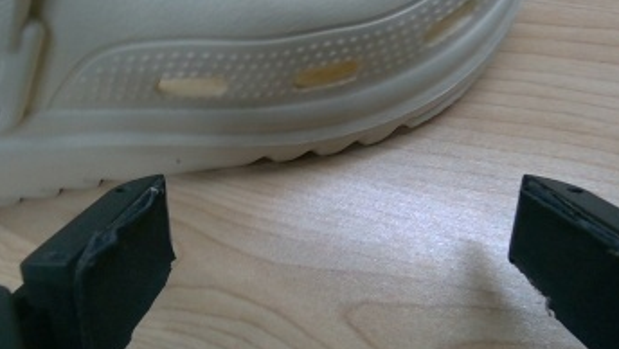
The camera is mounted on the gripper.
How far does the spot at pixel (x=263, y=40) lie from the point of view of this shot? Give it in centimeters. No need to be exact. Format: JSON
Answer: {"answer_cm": 9}
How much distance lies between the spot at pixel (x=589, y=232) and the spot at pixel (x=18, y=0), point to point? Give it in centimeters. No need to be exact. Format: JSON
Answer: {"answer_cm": 12}
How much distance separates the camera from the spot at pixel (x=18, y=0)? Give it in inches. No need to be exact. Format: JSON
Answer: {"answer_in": 3}
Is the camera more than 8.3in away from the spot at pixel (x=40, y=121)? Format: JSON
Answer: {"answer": false}
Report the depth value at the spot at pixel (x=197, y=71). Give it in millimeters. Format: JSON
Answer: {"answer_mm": 99}
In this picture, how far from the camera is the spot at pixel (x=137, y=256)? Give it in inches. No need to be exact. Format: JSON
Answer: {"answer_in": 3}
